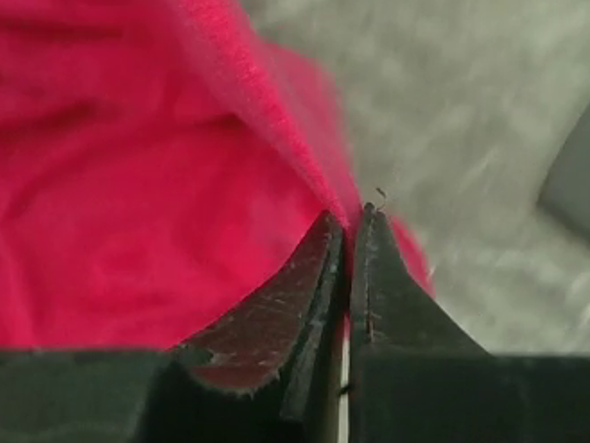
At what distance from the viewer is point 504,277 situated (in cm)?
35.9

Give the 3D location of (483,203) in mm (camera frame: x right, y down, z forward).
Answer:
(97, -9, 359)

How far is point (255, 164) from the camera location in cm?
34.4

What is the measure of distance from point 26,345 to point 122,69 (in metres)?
0.131

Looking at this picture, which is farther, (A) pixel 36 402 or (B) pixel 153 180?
(B) pixel 153 180

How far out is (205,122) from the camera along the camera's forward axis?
0.343 metres

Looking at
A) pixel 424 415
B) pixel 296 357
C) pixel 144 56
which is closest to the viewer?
pixel 424 415

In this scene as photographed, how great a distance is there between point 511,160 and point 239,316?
0.967 ft

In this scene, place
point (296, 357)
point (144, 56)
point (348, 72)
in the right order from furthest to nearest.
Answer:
1. point (348, 72)
2. point (144, 56)
3. point (296, 357)

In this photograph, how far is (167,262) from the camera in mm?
336

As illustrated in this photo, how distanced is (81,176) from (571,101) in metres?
0.250

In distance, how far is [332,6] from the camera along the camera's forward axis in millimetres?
357

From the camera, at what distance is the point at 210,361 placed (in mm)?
77

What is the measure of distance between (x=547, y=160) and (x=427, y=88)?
7.4 cm

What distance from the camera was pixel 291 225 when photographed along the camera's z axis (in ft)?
1.110

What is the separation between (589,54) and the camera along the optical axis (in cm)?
36.0

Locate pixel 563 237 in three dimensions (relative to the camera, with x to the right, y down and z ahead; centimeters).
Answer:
(14.0, 0.9, 36.0)

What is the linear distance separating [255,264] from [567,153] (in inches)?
6.56

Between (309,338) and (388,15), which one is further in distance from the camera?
(388,15)

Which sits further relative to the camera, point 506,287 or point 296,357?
point 506,287

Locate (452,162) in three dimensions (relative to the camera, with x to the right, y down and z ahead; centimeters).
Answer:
(8.1, -3.0, 35.9)

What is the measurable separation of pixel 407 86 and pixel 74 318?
0.194 metres

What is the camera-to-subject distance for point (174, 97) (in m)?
0.338
